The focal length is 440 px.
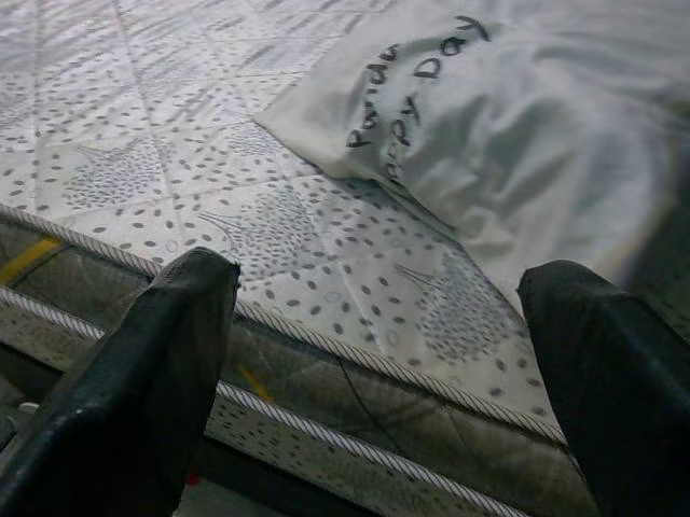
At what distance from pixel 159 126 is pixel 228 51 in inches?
7.15

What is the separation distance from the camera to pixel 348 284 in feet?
1.000

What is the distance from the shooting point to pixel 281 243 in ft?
1.057

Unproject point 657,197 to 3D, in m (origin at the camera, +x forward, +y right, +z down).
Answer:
(0.212, 0.150, -0.028)

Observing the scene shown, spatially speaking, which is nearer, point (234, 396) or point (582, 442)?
point (582, 442)

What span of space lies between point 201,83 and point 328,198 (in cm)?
22.7

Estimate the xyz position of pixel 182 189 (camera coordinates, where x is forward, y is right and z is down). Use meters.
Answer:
(0.352, -0.131, -0.053)

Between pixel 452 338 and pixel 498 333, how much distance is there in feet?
0.110

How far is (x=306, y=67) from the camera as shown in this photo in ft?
1.733

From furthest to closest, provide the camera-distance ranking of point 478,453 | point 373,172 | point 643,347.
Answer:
point 373,172 > point 478,453 > point 643,347

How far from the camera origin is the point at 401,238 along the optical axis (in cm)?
34.3

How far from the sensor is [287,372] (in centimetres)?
28.1

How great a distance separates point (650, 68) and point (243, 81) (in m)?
0.380

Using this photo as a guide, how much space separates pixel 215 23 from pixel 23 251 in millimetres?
416

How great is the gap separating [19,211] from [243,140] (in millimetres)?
183

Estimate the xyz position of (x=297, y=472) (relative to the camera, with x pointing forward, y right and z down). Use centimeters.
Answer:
(38.2, -4.3, 18.9)

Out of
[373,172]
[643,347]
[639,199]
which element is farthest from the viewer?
[373,172]

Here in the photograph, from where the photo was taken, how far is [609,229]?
0.729 feet

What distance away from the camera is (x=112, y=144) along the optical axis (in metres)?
0.384

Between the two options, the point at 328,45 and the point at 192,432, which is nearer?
the point at 192,432

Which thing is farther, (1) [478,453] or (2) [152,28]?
(2) [152,28]

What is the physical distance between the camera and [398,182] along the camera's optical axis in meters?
0.342

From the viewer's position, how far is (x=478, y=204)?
0.302 metres
